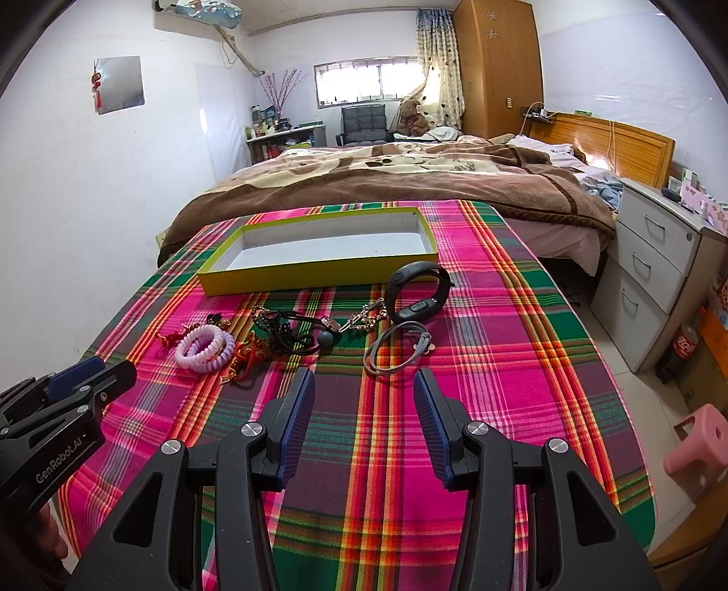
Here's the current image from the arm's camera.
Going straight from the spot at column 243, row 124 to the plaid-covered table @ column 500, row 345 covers 119.4 inches.
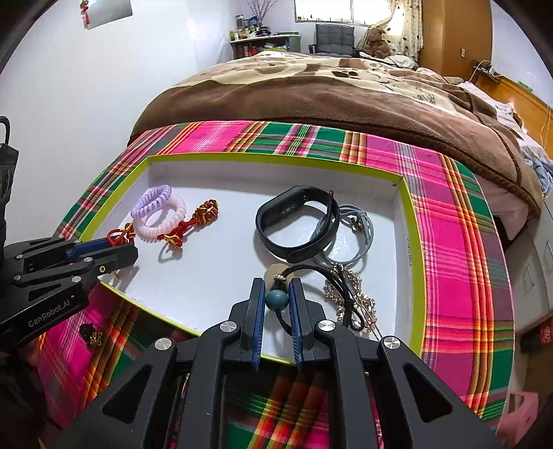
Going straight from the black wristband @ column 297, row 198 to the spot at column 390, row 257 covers 3.4 inches.
